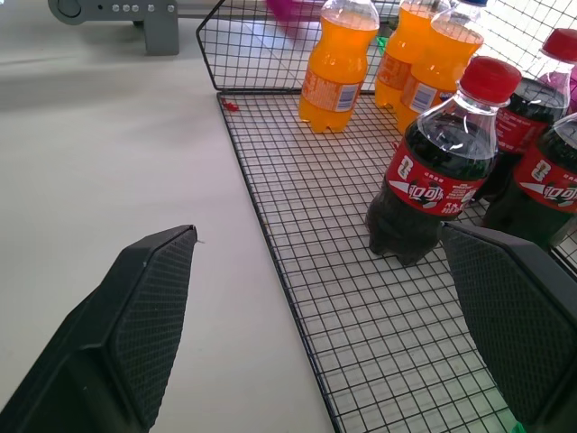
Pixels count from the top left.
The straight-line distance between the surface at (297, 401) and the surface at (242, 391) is 3 centimeters.
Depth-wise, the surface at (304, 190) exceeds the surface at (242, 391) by 13 centimeters.
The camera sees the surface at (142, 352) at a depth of 7 centimeters.
